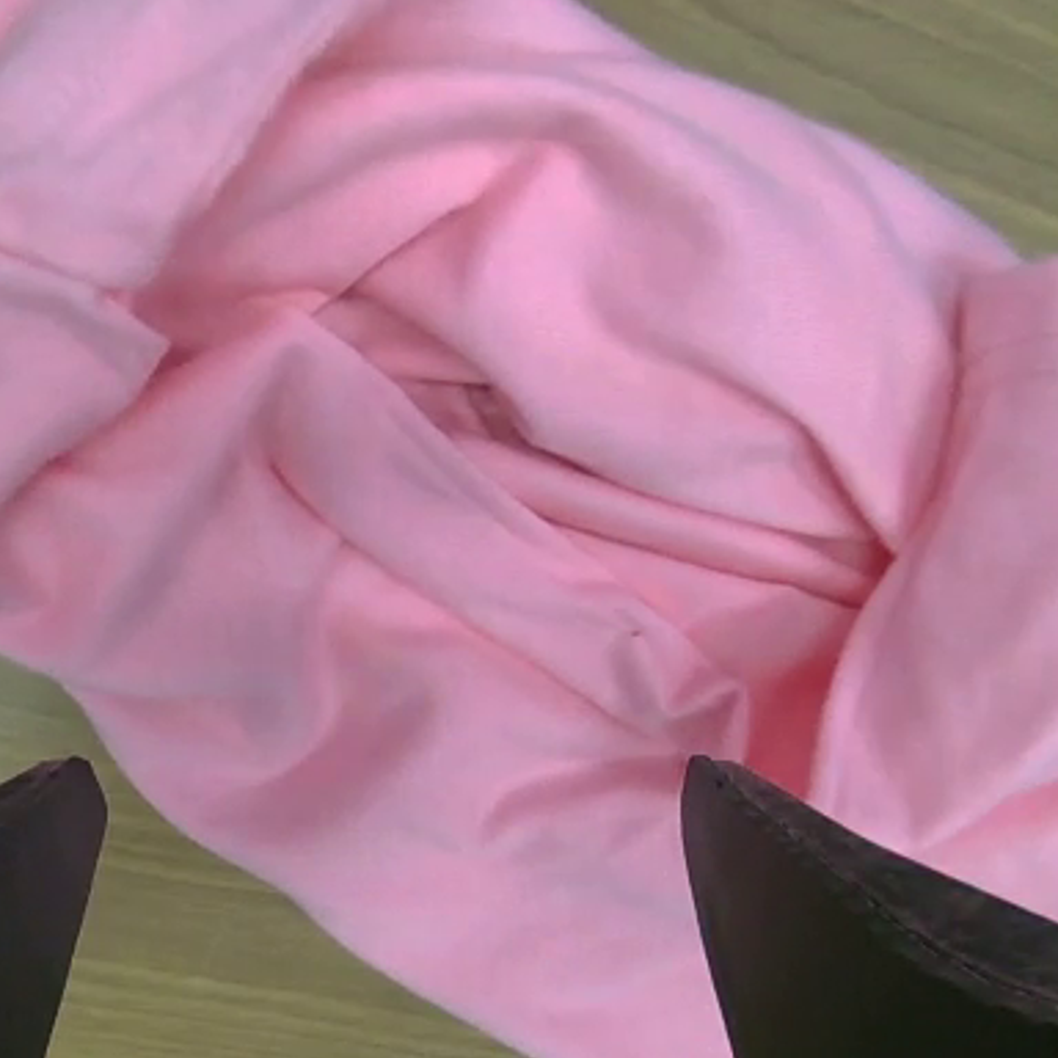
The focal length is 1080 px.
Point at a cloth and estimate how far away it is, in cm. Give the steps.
Pixel: (458, 417)
Opposite edges: (366, 957), (785, 110)
Span in pixels = √((785 - 366)² + (957 - 110)²) = 945 px
Real span ≈ 18.9 cm
Depth = focal length · real span / span in pixels = 1080 · 18.9 / 945 = 21.6 cm
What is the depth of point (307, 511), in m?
0.212
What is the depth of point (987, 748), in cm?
19.5
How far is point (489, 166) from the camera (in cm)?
18.4
